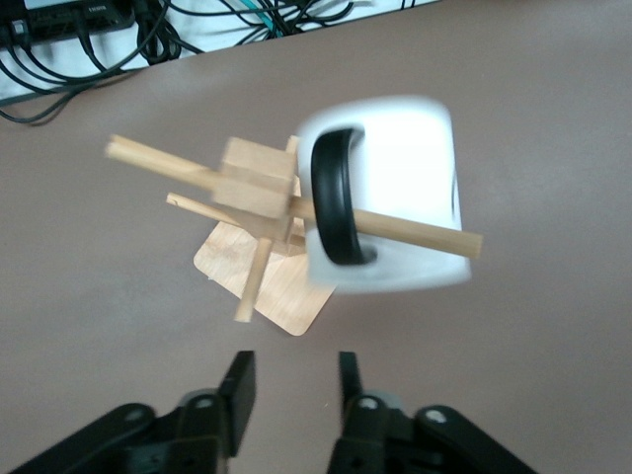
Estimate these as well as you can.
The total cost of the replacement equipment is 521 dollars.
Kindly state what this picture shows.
The picture shows a robotic gripper's view of a white mug on a wooden mug rack, with cables in the background.
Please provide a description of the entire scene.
A wooden stand with several pegs rests on a plain brownish-grey surface, and a white cup with a black handle hangs from one of its pegs. Two black gripper fingers extend into view from the bottom edge. Black cables and a dark device are visible in the upper left corner.
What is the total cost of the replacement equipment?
The total cost of the replacement equipment is 521 dollars.
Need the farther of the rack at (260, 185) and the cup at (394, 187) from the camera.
the cup
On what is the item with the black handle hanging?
It is hanging on a peg of the wooden stand.
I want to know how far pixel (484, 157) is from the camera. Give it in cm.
50.3 cm
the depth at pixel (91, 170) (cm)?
47.4 cm
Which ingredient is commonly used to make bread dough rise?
Yeast is commonly used to make bread dough rise.
